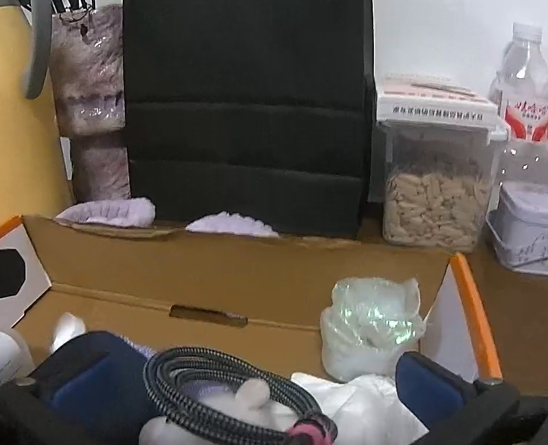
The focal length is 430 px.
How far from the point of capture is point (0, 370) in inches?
7.69

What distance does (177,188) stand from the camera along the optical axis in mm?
459

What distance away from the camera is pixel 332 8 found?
1.114ft

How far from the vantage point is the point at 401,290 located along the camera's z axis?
0.771 ft

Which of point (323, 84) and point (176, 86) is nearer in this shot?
point (323, 84)

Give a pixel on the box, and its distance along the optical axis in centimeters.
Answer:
(231,279), 29.1 centimeters

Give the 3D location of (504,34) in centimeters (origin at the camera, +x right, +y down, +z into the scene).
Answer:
(25.2, -20.9, 39.9)

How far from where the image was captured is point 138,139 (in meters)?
0.453

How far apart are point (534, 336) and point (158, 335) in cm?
27.7

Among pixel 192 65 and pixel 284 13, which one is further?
pixel 192 65

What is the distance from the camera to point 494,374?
151 millimetres

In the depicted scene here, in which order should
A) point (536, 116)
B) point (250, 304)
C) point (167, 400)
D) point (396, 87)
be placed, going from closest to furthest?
point (167, 400) < point (250, 304) < point (396, 87) < point (536, 116)

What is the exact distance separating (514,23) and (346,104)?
0.213 metres

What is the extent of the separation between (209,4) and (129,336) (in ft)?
0.998

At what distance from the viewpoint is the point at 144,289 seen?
0.315 meters

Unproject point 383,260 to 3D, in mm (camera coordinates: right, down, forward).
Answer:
(66, 23, 258)

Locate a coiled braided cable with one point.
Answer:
(225, 402)

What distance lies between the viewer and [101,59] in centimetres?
42.5

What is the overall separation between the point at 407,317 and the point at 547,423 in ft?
0.514
